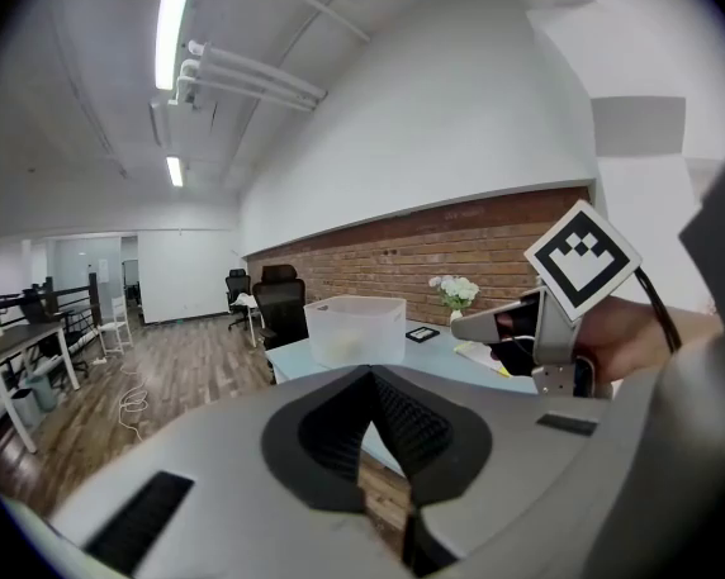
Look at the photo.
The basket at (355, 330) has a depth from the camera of 0.60 m.
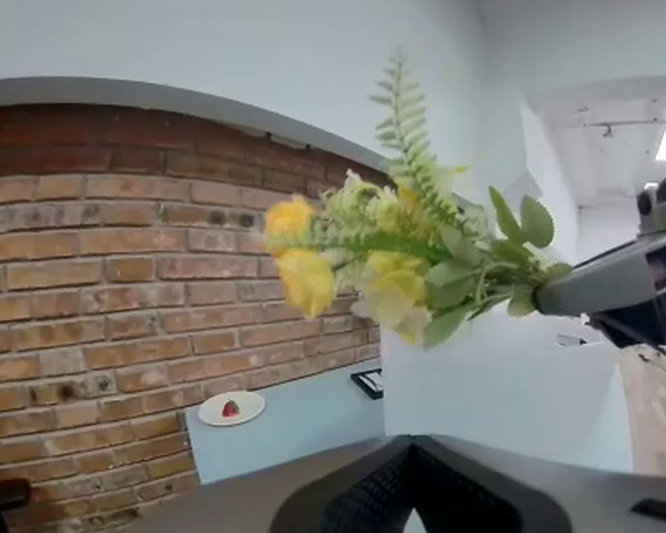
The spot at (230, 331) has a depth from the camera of 0.61 m.
